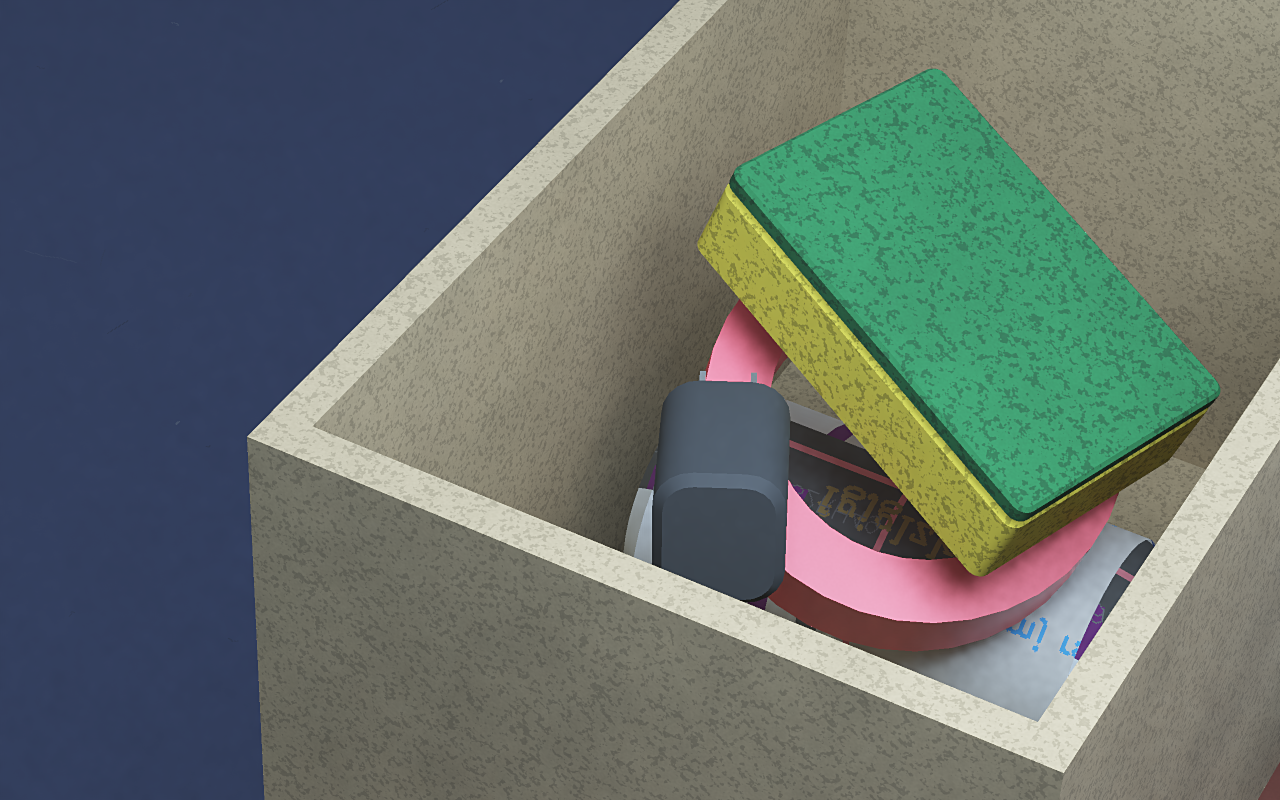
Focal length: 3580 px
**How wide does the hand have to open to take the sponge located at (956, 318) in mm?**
79 mm

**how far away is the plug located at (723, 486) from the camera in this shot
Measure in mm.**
829 mm

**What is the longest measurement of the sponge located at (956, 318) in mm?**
117 mm

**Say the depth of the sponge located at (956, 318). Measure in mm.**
865 mm

